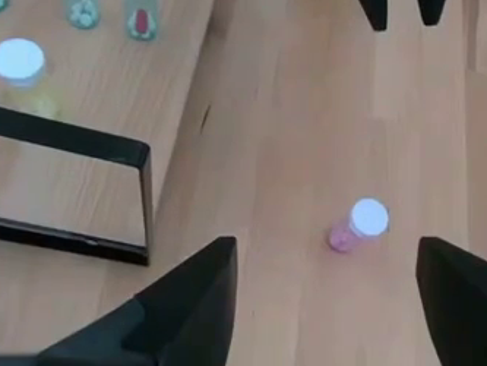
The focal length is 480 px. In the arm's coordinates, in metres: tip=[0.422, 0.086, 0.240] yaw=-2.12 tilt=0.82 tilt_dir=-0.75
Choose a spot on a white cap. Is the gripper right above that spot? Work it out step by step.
White cap: pixel (16, 54)
Spot straight below the gripper: (226, 360)
Offset right in the image ~ -0.136 m
Offset up in the image ~ 0.146 m
Image right, in the arm's axes = (cos(yaw), sin(yaw)) = (cos(-2.12), sin(-2.12)) = (-0.522, -0.853)
Image up, in the arm's axes = (-sin(yaw), cos(yaw)) = (0.853, -0.522)
Move = offset right * image right + offset up * image up = -0.136 * (-0.522, -0.853) + 0.146 * (0.853, -0.522) = (0.196, 0.040) m
New position = tip + move = (0.422, 0.086) + (0.196, 0.040) = (0.618, 0.126) m
Distance to move = sqrt(0.196**2 + 0.040**2) = 0.200 m
Lined up (within 0.02 m)? 0.200 >= 0.02, so no
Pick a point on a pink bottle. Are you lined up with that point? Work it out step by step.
Pink bottle: pixel (364, 224)
Spot straight below the gripper: (226, 360)
Offset right in the image ~ 0.083 m
Offset up in the image ~ 0.084 m
Image right, in the arm's axes = (cos(yaw), sin(yaw)) = (cos(-2.12), sin(-2.12)) = (-0.522, -0.853)
Image up, in the arm's axes = (-sin(yaw), cos(yaw)) = (0.853, -0.522)
Move = offset right * image right + offset up * image up = 0.083 * (-0.522, -0.853) + 0.084 * (0.853, -0.522) = (0.028, -0.115) m
New position = tip + move = (0.422, 0.086) + (0.028, -0.115) = (0.450, -0.029) m
Distance to move = sqrt(0.028**2 + (-0.115)**2) = 0.118 m
Lined up (within 0.02 m)? 0.118 >= 0.02, so no
